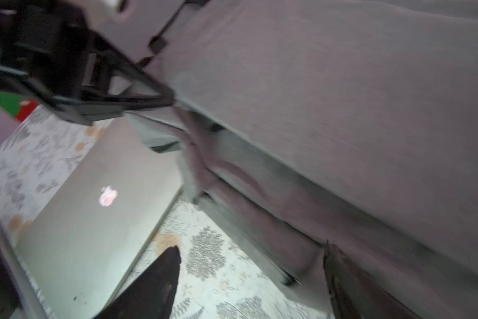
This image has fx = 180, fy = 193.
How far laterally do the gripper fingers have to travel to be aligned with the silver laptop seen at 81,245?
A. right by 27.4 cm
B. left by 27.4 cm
B. left by 27.4 cm
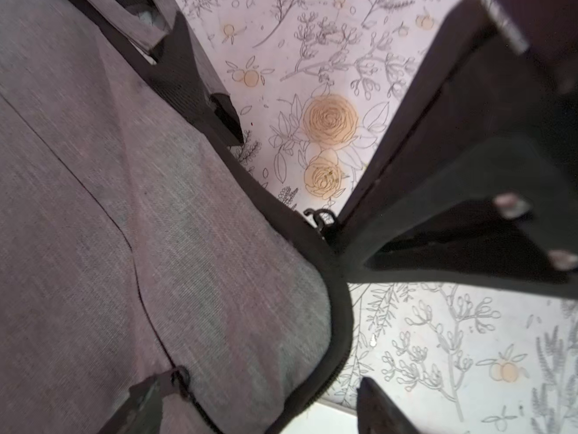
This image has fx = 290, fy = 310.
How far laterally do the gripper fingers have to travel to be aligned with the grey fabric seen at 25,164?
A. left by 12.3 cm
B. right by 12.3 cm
A. left by 12.3 cm
